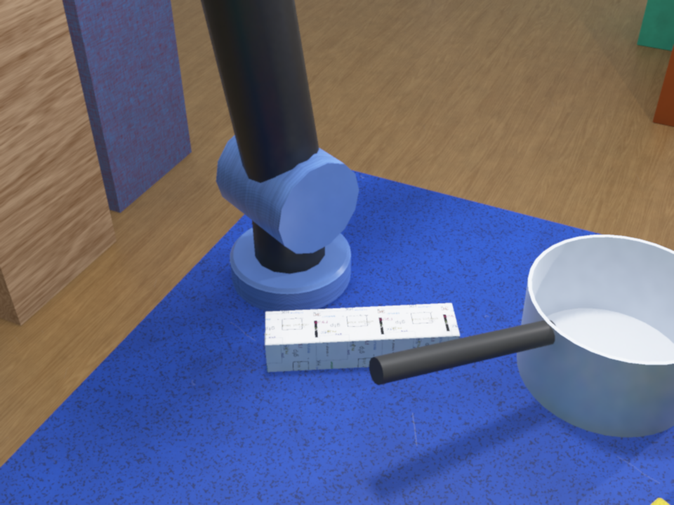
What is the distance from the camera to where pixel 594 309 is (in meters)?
0.82

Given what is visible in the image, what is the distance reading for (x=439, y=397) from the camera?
739 mm

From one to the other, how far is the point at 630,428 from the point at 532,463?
9.3 centimetres

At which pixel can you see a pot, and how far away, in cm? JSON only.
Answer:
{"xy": [597, 313], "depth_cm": 81.9}

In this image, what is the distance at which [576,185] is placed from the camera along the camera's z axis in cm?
220.0

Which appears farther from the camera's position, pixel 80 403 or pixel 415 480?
pixel 80 403

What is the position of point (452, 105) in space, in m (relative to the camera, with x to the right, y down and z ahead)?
(0.368, -0.469, 2.556)

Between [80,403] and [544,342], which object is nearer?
[544,342]

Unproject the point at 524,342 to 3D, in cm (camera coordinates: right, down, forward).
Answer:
(15.5, 7.4, 66.1)

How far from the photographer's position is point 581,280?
0.80 m

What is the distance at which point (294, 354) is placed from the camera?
75.1 cm

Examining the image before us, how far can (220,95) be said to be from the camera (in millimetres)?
2615

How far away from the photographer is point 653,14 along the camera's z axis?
9.215 ft

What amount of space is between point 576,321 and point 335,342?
25.2 centimetres

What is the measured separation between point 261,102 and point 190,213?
1456 millimetres

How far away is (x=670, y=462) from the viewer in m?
0.68

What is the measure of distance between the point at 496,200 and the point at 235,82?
155.6cm

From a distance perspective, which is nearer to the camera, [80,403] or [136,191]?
[80,403]
